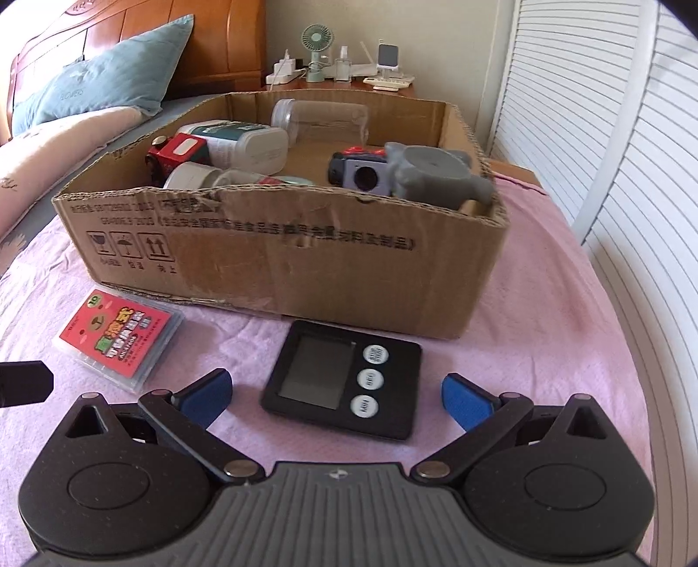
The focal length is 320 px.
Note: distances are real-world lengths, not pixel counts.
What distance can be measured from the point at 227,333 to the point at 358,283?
0.08 m

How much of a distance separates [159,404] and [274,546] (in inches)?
2.28

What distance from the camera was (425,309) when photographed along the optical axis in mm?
148

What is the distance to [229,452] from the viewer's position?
6.2 cm

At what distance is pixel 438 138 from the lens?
30.2 cm

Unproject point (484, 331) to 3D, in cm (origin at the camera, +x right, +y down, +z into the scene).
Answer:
(8.3, 1.8, 17.6)

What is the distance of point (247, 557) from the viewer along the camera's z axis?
3.5 cm

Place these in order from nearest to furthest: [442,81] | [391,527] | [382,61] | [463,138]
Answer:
[391,527] → [463,138] → [382,61] → [442,81]

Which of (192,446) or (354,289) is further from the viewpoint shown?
(354,289)

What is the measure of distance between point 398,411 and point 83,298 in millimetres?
209

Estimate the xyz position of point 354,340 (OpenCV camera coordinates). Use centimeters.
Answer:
(0.7, 2.0, 16.0)

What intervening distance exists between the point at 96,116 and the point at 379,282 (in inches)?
35.62

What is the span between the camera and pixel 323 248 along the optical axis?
0.13m

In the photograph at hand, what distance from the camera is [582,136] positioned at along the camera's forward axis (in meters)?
0.47

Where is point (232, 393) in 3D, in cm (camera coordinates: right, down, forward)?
(-5.0, 4.3, 14.0)

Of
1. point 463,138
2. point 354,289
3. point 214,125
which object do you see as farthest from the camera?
point 214,125

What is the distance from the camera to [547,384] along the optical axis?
0.15 m

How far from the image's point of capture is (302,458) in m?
0.13

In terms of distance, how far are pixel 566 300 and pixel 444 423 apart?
0.14m

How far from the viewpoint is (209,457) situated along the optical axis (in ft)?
0.19

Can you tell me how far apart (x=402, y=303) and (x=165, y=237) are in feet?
0.39

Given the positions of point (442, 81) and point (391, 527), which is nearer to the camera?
point (391, 527)

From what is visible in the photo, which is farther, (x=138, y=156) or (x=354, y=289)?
(x=138, y=156)
